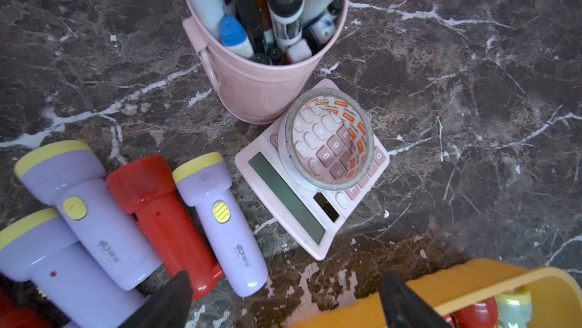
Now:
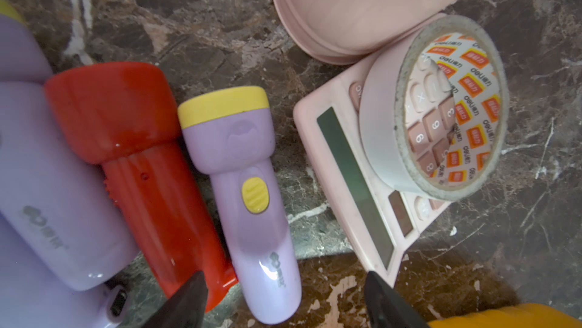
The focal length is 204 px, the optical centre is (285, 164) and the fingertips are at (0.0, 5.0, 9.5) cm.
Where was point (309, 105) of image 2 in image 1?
[242, 155]
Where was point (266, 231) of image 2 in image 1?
[231, 232]
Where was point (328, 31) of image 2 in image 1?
[249, 112]
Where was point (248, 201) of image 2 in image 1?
[217, 216]
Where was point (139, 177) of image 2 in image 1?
[155, 214]
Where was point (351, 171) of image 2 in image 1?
[280, 186]
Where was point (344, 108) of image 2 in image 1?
[269, 150]
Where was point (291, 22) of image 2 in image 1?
[231, 109]
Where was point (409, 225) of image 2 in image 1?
[335, 213]
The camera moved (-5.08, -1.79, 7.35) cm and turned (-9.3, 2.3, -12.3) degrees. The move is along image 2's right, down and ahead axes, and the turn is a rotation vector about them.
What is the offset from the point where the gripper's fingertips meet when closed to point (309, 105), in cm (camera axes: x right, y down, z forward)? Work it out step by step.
In image 1: (242, 155)
Lens distortion: small
With the camera's turn undone = (242, 155) rotated by (9.3, -2.3, 12.3) degrees = (239, 111)
Parallax in x = 239 - 309 = -70 px
Pixels from centre = 239 - 285 = -46 px
Depth = (focal length * move right - pixels from centre * move ahead) / parallax = (204 * (-5.08) - (-46) * 7.35) / (-70) = (-1036.32 - (-338.1)) / (-70) = -698.22 / (-70) = 10.0 cm
Right of the camera: about 1.2 cm
Down from the camera: about -2.7 cm
Offset = (right, down, depth) - fingertips = (1.2, -2.7, 10.0) - (0.0, 5.0, 9.5) = (1.2, -7.7, 0.5) cm
Between the fingers? no
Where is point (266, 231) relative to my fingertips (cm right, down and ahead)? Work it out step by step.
In image 1: (231, 232)
Lens distortion: small
With the camera's turn undone = (231, 232) rotated by (9.3, -2.3, 12.3) degrees = (215, 184)
Parallax in x = 215 - 266 = -51 px
Pixels from centre = 215 - 285 = -70 px
Depth = (focal length * move right - pixels from centre * move ahead) / parallax = (204 * (-5.08) - (-70) * 7.35) / (-51) = (-1036.32 - (-514.5)) / (-51) = -521.82 / (-51) = 10.2 cm
Right of the camera: about -1.0 cm
Down from the camera: about 3.1 cm
Offset = (right, down, depth) - fingertips = (-1.0, 3.1, 10.2) - (0.0, 5.0, 9.5) = (-1.0, -1.9, 0.7) cm
Between the fingers? no
